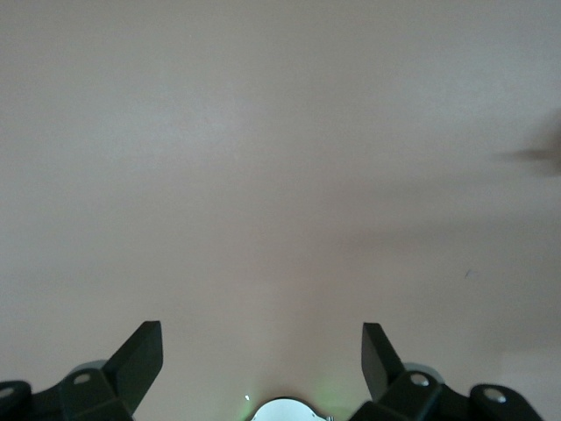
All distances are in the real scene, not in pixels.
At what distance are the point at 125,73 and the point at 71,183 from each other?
9.19 inches

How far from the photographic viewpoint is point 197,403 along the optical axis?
728mm

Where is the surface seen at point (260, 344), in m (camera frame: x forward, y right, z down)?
(0.695, -0.046, 0.267)

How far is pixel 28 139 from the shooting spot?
631 mm

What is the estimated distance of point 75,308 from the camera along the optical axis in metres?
0.694

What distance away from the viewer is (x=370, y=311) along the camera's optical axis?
0.674 m

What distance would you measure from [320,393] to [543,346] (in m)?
0.458

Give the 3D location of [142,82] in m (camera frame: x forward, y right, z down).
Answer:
(0.605, -0.253, -0.237)

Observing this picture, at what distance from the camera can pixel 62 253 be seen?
2.204ft

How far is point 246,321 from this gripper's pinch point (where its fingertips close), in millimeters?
549

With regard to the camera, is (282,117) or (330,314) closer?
(282,117)

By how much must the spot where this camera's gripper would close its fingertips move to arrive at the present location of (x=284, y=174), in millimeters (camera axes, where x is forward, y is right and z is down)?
(464, 12, -135)

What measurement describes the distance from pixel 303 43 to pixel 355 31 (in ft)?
0.297

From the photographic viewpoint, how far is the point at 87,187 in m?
0.645

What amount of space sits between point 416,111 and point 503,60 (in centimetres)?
16.6

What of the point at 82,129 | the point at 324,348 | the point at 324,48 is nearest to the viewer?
the point at 324,48

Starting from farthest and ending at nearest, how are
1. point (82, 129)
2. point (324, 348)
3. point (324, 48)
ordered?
point (324, 348)
point (82, 129)
point (324, 48)

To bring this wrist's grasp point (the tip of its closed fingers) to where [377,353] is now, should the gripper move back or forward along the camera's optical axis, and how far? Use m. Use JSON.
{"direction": "back", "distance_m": 0.042}

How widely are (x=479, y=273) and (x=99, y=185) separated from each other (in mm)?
749

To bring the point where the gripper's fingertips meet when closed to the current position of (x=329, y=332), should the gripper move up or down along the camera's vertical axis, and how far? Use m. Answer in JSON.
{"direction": "down", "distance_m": 0.177}

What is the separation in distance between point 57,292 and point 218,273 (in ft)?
1.110

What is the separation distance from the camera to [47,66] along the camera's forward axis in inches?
23.83

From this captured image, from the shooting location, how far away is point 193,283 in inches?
26.58

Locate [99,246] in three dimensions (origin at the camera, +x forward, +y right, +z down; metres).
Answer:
(0.667, -0.363, 0.063)

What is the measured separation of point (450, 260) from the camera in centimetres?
64.9

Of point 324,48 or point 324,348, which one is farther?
point 324,348

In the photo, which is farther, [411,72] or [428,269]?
[428,269]
